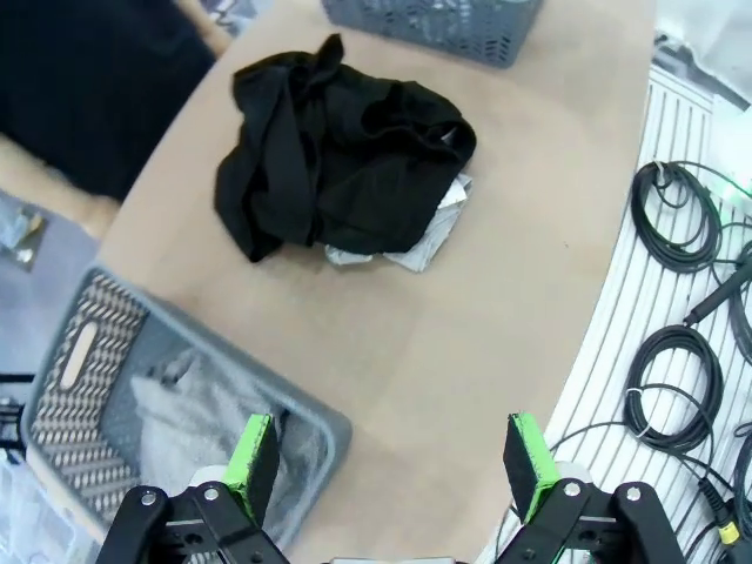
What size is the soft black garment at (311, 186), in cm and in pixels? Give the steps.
Physical size: about 21.6 cm
Edge pixels: (273, 251), (374, 79)
Size in the image = sqrt((374 - 273)^2 + (251 - 79)^2) = 199 px
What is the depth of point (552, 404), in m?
0.387
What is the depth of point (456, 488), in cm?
38.1
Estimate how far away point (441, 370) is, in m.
0.412
